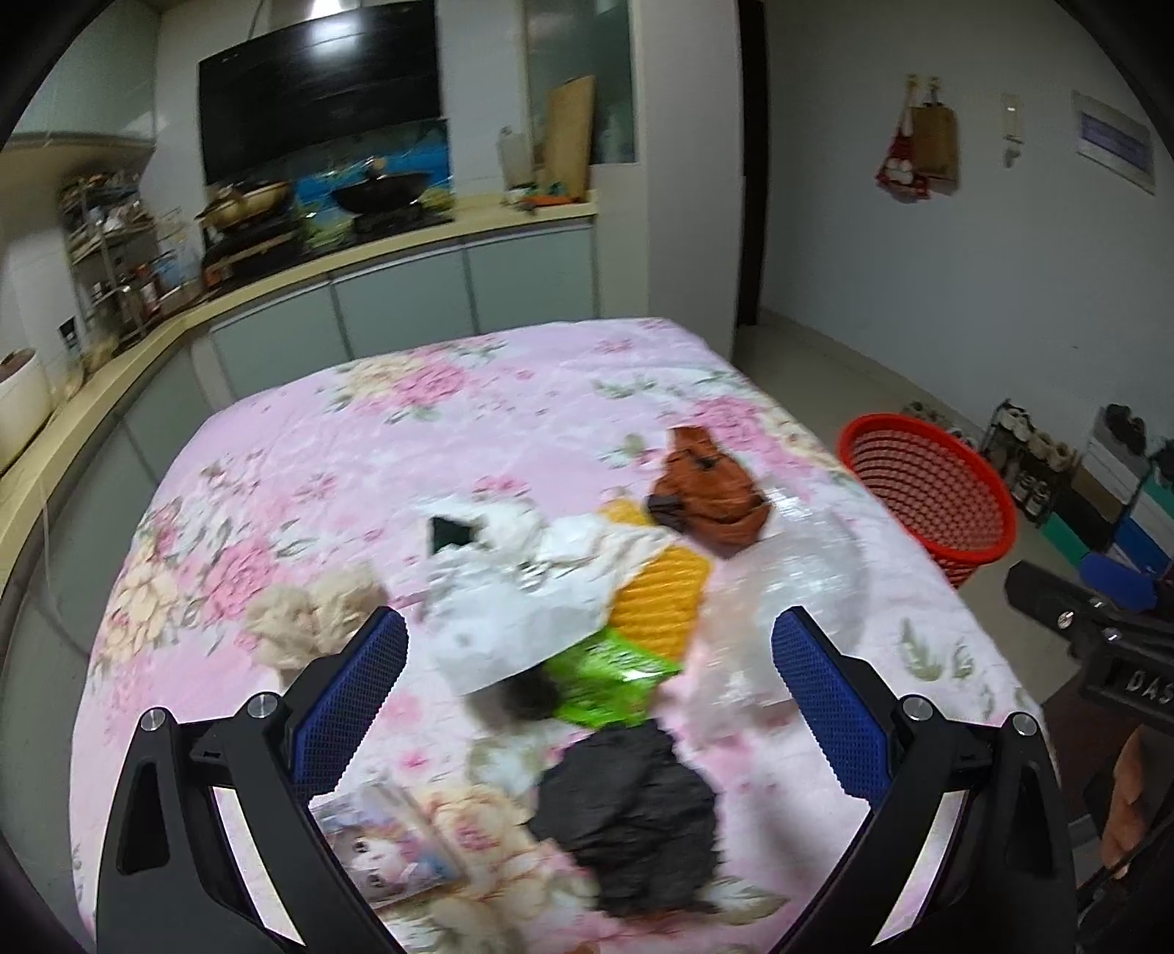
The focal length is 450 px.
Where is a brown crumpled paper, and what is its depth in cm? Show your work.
Position in the image: (709, 496)
Edge pixels: (663, 466), (767, 522)
Size in the image = sqrt((767 - 663)^2 + (522 - 466)^2) = 118 px
True size: about 7.1 cm
Distance from the camera = focal length * true size / size in the image = 450 * 7.1 / 118 = 27.1 cm
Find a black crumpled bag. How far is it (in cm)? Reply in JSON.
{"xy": [632, 815], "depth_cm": 11.1}
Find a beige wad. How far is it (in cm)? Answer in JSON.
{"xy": [312, 613], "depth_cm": 20.6}
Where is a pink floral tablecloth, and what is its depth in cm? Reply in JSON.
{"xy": [382, 456], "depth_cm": 35.9}
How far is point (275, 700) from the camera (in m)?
0.063
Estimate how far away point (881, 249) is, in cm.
154.3
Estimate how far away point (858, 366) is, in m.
1.935
